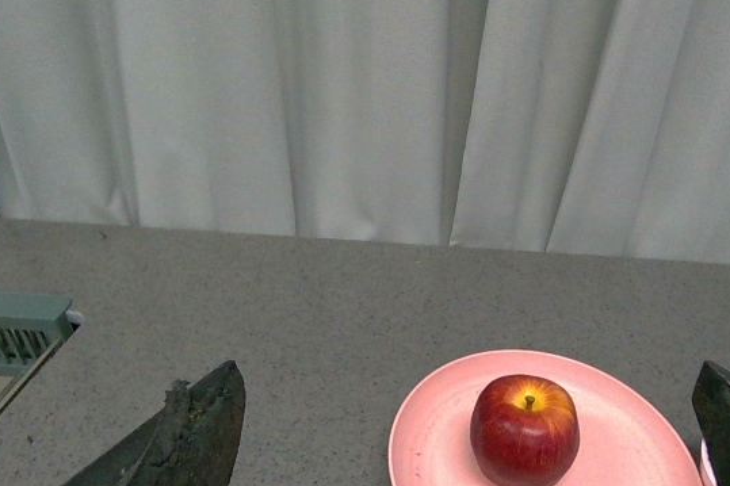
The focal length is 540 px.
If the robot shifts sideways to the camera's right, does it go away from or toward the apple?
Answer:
toward
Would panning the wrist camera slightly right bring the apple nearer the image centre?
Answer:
yes
